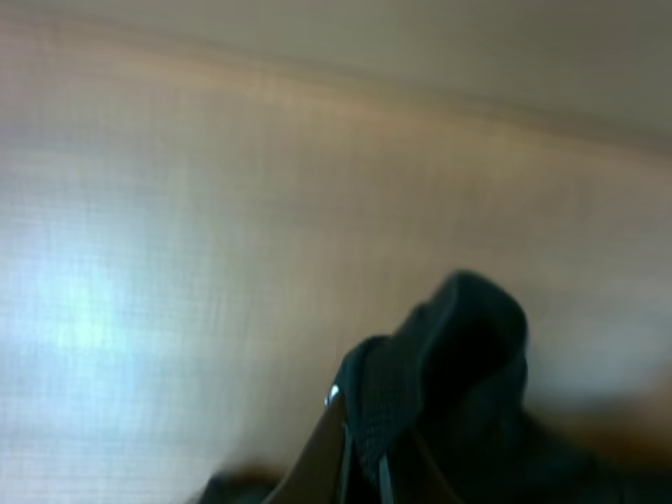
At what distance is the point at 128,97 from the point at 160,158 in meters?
0.052

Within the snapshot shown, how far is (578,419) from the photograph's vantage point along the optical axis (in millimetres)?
283

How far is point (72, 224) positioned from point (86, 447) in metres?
0.132

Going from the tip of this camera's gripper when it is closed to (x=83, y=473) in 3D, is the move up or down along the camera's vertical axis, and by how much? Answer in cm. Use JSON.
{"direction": "down", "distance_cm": 8.8}

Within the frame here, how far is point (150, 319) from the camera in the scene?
0.926 ft

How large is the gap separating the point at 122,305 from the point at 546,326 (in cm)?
27.2

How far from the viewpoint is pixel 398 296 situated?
29.6 cm

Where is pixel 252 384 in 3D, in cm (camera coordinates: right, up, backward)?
(-4.9, -7.9, -27.6)

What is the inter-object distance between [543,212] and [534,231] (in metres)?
0.018

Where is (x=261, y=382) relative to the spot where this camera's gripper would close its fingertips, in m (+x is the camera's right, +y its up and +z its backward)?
(-0.051, -0.045, -0.182)

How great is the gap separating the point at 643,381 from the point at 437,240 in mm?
171

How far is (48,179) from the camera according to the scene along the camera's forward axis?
11.84 inches

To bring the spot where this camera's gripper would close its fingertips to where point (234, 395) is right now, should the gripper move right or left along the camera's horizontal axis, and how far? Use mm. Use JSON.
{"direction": "left", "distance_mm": 66}

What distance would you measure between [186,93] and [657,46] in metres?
0.311

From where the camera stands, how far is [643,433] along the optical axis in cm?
28.4

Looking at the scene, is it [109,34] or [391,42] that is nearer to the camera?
[391,42]

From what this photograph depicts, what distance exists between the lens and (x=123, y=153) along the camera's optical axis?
30.9cm

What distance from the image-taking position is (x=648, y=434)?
284 mm

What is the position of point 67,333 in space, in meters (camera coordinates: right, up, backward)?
(-0.157, -0.048, -0.277)

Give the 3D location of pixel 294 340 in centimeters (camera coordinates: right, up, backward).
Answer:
(-2.5, -5.5, -28.4)

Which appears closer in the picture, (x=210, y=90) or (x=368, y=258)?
(x=368, y=258)

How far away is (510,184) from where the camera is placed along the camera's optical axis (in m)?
0.323

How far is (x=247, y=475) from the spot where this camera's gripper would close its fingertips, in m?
0.201

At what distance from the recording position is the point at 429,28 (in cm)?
28.0

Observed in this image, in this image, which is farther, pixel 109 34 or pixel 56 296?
pixel 109 34
